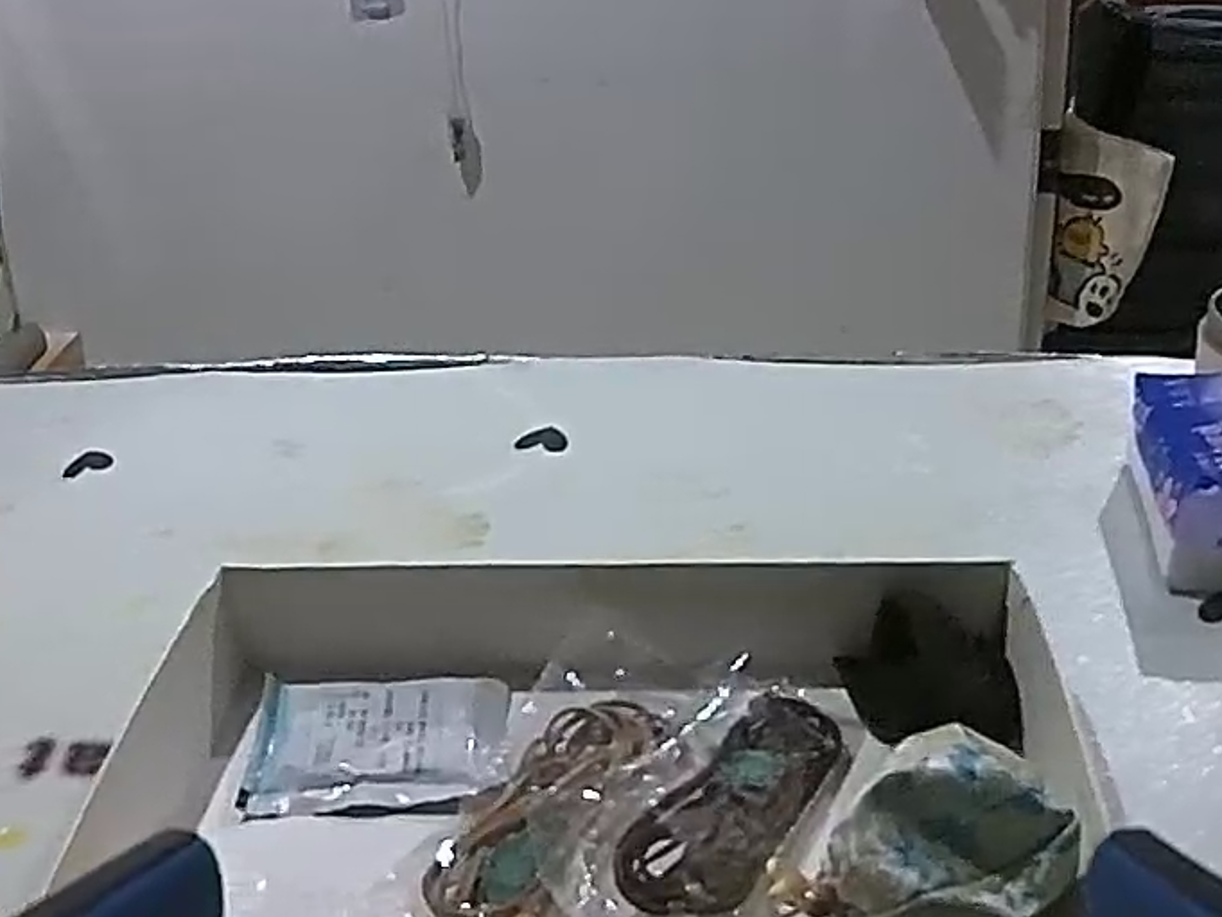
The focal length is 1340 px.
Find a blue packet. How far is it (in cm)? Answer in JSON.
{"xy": [377, 743], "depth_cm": 48.7}
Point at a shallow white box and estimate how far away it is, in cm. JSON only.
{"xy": [611, 582], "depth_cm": 51.6}
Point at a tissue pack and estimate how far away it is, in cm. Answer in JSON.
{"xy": [1221, 480], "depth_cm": 54.2}
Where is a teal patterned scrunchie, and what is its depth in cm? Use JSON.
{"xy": [969, 829], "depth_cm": 38.7}
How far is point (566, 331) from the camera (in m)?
1.427
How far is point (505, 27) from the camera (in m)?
1.271
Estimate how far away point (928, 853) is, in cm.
38.5
